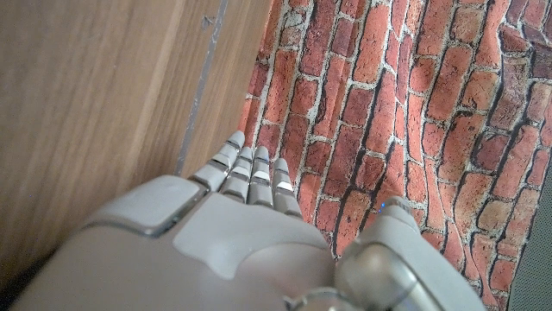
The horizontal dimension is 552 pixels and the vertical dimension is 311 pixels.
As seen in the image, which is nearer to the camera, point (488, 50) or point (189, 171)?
point (189, 171)

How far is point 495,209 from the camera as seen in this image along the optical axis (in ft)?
1.78

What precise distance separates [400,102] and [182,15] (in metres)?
0.54

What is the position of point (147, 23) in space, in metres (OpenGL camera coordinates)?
(-0.093, 0.091, -0.136)

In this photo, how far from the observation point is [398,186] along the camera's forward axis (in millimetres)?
493

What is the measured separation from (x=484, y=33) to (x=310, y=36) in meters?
0.46

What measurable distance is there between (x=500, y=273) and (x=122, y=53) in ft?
3.09

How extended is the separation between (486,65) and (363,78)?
0.33 m

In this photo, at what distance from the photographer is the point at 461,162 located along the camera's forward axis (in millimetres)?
546

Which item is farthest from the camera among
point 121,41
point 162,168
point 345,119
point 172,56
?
point 345,119

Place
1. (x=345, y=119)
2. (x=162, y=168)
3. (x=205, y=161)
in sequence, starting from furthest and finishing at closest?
(x=345, y=119) > (x=205, y=161) > (x=162, y=168)

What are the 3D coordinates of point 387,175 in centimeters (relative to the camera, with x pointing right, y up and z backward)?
(27.8, -3.2, -49.1)

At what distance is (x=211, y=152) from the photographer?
13.66 inches

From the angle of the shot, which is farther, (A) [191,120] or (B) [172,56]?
(A) [191,120]

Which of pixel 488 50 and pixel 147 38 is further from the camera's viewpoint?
pixel 488 50

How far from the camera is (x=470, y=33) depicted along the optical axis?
0.51m

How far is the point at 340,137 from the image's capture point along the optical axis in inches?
19.71

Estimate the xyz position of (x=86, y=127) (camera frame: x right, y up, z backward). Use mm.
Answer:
(-112, 19, -112)

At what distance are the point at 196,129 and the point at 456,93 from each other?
67.2cm

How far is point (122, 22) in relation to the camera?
11.7 centimetres

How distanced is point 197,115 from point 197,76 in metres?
0.04

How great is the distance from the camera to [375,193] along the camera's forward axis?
510mm

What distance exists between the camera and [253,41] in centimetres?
43.7
